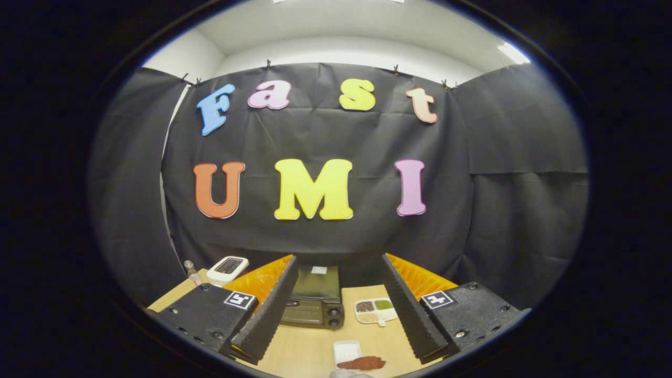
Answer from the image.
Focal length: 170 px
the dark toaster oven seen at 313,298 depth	35 cm.
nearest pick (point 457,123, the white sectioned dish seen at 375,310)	The white sectioned dish seen at 375,310.
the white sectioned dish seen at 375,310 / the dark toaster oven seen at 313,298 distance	30 cm.
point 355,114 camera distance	74 cm.
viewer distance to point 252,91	67 cm.
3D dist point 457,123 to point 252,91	122 cm.
